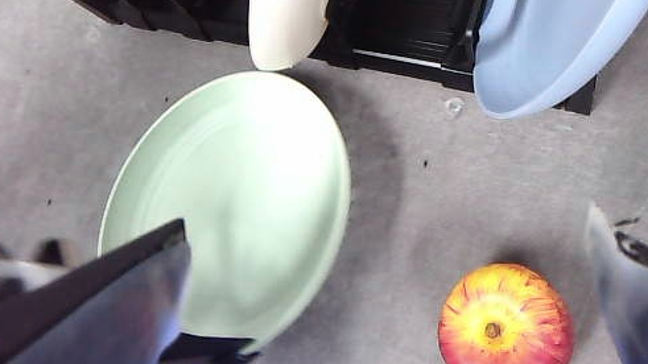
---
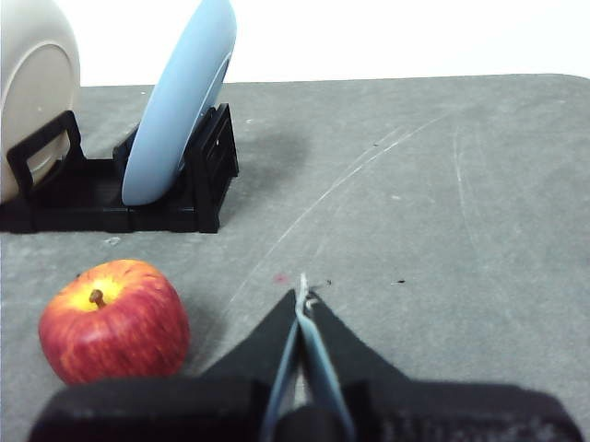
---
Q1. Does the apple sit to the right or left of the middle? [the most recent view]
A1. Left.

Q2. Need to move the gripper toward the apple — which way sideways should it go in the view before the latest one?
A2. Right.

